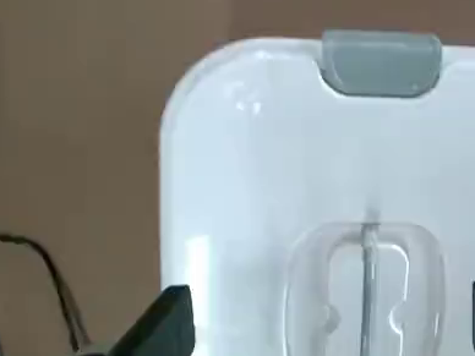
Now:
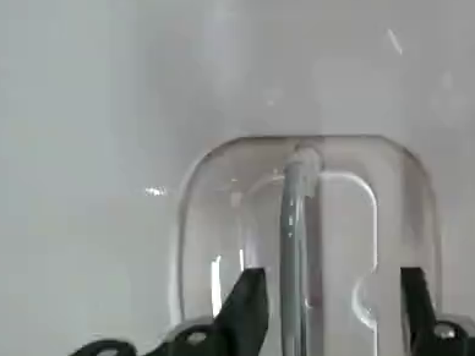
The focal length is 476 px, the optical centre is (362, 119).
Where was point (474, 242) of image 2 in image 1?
[465, 286]
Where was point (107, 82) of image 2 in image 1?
[256, 188]
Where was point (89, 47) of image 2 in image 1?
[248, 168]
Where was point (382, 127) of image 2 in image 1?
[415, 218]
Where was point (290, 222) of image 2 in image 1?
[358, 272]
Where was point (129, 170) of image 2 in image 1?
[264, 238]
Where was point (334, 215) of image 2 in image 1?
[383, 268]
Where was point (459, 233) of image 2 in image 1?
[456, 280]
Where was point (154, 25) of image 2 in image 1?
[286, 157]
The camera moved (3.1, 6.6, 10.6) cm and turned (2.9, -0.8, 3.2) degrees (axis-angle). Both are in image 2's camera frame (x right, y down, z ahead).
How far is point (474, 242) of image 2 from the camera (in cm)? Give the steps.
In image 1: (465, 286)
Lens distortion: small
Corrected for the turn = (465, 286) rotated by (-2.9, 0.8, -3.2) degrees = (484, 308)
Disparity in y = 308 - 242 = 66 px
Pixels from centre = 308 - 119 = 189 px
Depth = (focal length * move down - pixels from centre * move ahead) / disparity = (476 * 6.6 - 189 * 10.6) / 66 = (3141.6 - 2003.4) / 66 = 1138.2 / 66 = 17.2 cm
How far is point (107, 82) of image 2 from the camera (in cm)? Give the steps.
In image 1: (256, 188)
Lens distortion: small
Corrected for the turn = (256, 188) rotated by (-2.9, 0.8, -3.2) degrees = (267, 218)
Disparity in x = 267 - 107 = 160 px
Pixels from centre = 267 - 362 = -95 px
Depth = (focal length * move right - pixels from centre * move ahead) / disparity = (476 * 3.1 - (-95) * 10.6) / 160 = (1475.6 - (-1007)) / 160 = 2482.6 / 160 = 15.5 cm
